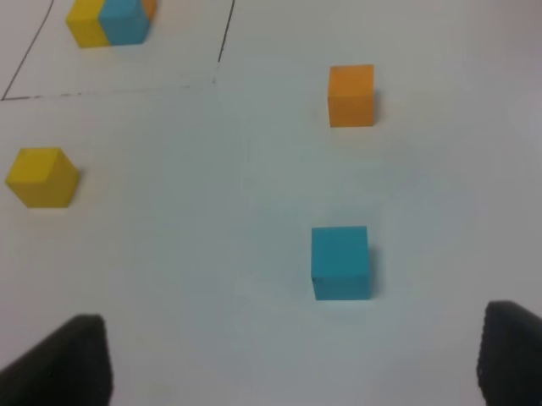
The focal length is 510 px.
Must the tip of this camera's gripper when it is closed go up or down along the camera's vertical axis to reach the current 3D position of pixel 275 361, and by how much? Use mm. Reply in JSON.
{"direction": "down", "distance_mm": 79}

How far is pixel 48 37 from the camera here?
637 mm

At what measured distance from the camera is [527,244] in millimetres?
393

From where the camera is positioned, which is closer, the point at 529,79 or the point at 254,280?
the point at 254,280

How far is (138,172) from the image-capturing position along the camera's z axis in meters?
0.482

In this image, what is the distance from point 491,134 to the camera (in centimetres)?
46.4

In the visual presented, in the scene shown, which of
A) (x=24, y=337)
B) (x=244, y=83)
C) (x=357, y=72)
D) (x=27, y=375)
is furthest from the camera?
(x=244, y=83)

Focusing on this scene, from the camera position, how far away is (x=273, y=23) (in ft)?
1.987

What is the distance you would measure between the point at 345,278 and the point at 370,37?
1.058ft

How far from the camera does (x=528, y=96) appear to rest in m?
0.487

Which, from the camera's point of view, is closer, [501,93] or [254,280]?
[254,280]

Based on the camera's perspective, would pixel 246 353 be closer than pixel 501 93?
Yes

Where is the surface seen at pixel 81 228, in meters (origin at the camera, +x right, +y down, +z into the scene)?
(-0.165, 0.022, 0.449)

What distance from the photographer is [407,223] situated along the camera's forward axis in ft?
1.364

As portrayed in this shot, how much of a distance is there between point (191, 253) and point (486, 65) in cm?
34.6

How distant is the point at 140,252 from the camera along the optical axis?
1.400ft

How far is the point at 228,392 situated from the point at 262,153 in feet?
0.721

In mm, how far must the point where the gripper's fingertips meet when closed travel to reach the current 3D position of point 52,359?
50

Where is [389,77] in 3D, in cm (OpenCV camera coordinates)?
(11.9, -12.8, 52.6)

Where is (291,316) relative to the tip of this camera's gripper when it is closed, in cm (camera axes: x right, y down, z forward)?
(1.1, 5.3, 25.7)

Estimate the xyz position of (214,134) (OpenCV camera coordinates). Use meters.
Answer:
(-0.057, -0.068, 0.504)

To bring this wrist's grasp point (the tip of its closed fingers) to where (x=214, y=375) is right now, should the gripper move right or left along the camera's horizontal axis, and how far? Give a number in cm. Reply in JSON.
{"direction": "left", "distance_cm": 4.3}

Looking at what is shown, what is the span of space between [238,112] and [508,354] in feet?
1.437

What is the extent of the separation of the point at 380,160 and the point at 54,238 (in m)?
0.291

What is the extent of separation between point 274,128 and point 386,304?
0.209 meters

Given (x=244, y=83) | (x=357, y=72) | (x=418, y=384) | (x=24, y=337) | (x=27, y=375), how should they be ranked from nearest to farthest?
(x=27, y=375), (x=418, y=384), (x=24, y=337), (x=357, y=72), (x=244, y=83)

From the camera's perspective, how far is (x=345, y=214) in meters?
0.428
